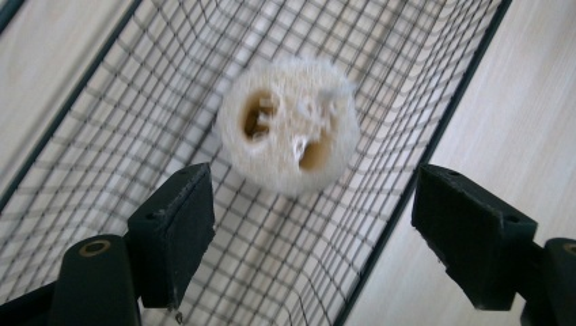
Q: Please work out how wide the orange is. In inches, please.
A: No orange in view.
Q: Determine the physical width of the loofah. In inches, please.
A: 2.2 inches.
